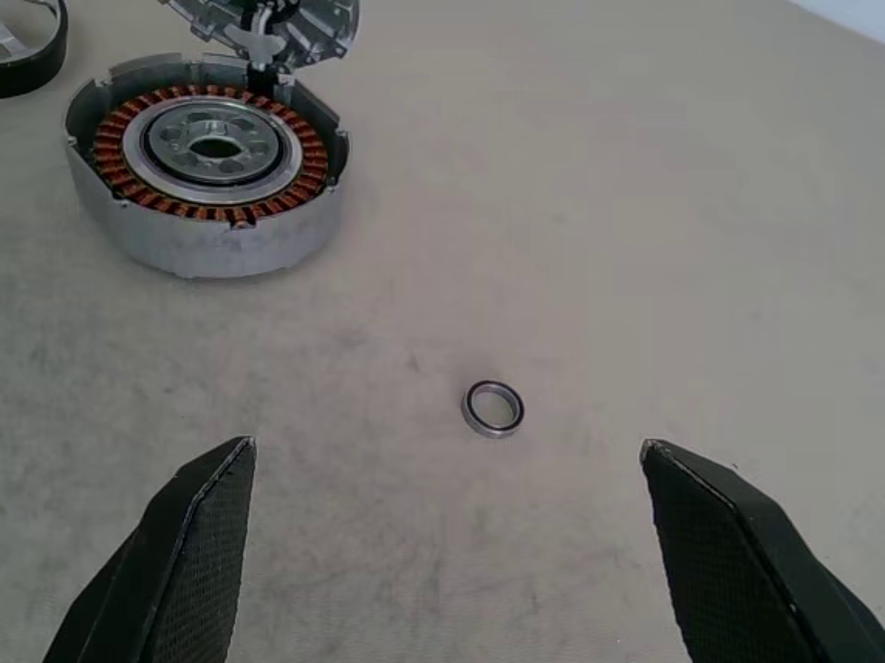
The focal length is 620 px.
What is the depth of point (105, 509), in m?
0.152
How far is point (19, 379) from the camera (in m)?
0.167
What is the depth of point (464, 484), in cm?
17.8
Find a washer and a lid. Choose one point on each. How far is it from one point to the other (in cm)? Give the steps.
Washer: at (209, 161), depth ≈ 20.2 cm
Lid: at (291, 34), depth ≈ 20.8 cm
Offset across the image ≈ 5.3 cm
Depth offset = 20.8 − 20.2 = 0.6 cm
Total distance = √(offset across the image² + depth offset²) = √(5.3² + 0.6²) = 5.3 cm
